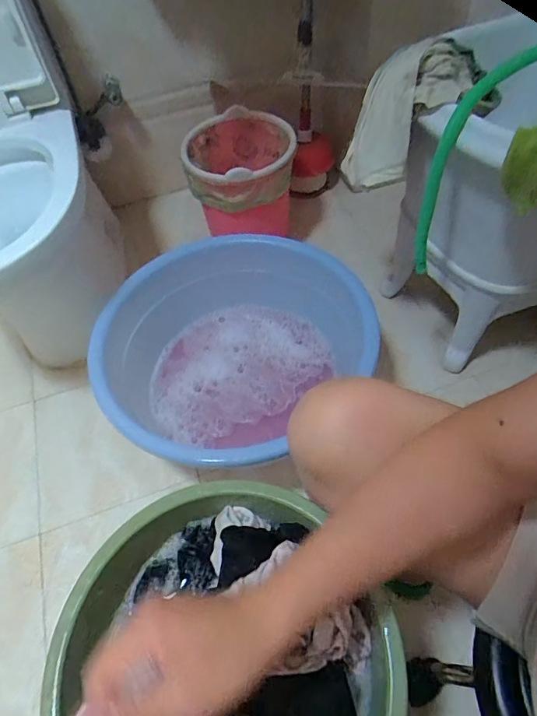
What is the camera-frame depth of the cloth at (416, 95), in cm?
66.4
